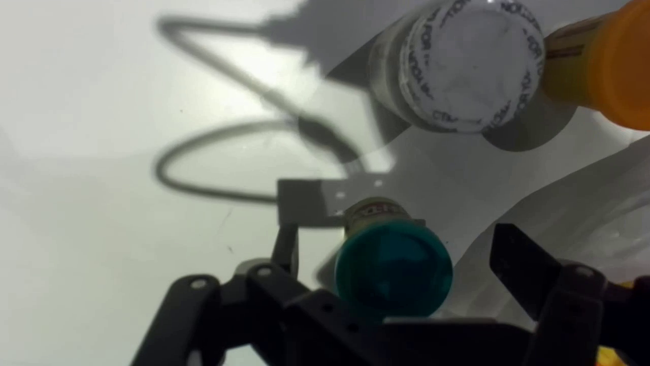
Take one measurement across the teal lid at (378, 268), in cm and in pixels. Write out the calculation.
Real span ~ 5.0 cm
Edge pixels: (335, 270), (452, 266)
Span in the image = sqrt((452 - 335)**2 + (270 - 266)**2) = 117 px
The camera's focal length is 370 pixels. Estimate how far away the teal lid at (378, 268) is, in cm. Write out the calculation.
Depth = focal length * real span / span in the image = 370 * 5.0 / 117 = 15.8 cm
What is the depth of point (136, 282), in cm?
22.7
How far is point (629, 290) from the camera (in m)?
0.113
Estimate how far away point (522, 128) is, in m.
0.199
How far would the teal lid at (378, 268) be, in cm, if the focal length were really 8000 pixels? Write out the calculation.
Depth = focal length * real span / span in the image = 8000 * 5.0 / 117 = 341.9 cm
